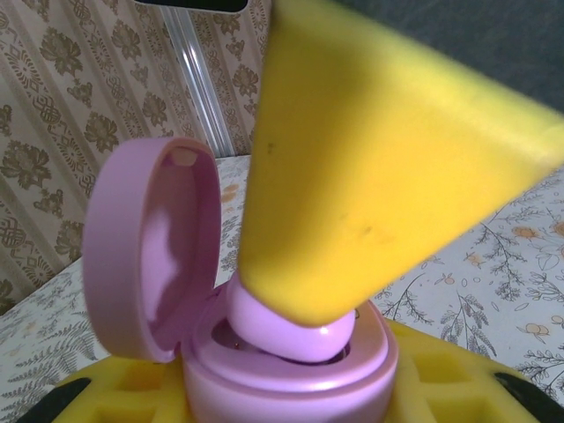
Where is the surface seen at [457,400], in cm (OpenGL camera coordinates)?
(2.7, -3.0, -5.4)

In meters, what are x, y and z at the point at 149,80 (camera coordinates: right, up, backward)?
(-0.281, 0.272, -0.706)

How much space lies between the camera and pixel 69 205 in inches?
21.88

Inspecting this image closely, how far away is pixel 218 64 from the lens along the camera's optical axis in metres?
0.785

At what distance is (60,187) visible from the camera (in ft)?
1.784

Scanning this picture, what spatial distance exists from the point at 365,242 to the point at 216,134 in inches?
34.17

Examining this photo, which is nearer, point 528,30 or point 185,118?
point 528,30

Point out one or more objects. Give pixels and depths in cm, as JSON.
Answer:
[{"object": "open pink charging case", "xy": [291, 388], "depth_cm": 4.7}]

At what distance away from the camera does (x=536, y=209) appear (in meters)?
0.374

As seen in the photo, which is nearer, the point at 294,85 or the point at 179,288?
the point at 294,85

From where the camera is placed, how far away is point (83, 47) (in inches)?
22.85

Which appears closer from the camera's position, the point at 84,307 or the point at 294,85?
the point at 294,85

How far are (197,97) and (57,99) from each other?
0.331m

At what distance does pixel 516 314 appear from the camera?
0.875ft

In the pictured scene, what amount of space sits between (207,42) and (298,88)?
2.747 ft

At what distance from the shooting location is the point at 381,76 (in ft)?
0.106

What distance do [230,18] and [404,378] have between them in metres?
0.805

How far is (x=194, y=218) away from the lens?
0.297 ft
